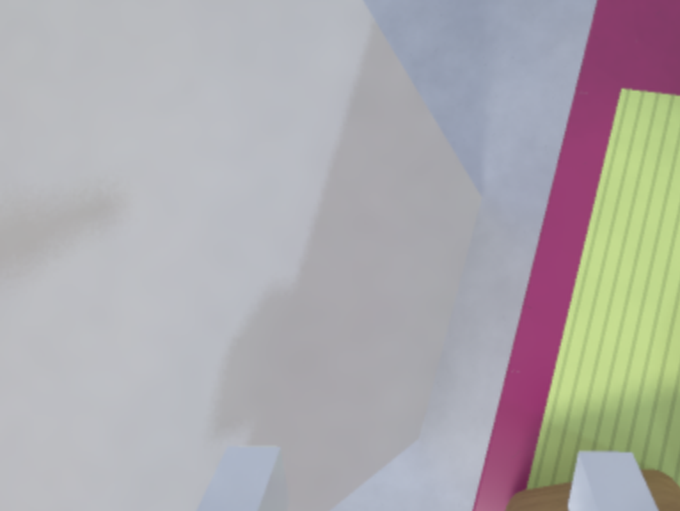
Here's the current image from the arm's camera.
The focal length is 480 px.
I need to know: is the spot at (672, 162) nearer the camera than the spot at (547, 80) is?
Yes.
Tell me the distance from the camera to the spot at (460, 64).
Approximately 136.9 cm.
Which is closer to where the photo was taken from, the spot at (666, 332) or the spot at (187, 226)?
That's the spot at (666, 332).
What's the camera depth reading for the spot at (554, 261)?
It's about 33.3 cm away.
